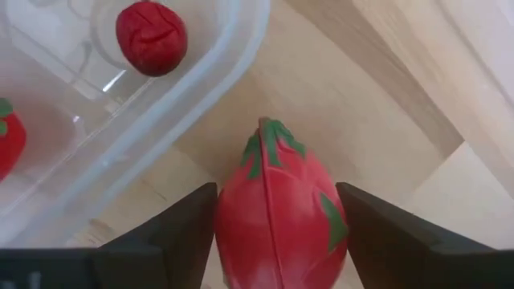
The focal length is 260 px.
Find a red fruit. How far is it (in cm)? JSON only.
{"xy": [281, 228], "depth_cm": 7.4}
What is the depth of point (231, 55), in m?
0.104
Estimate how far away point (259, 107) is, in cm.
11.0
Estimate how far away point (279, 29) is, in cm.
10.4
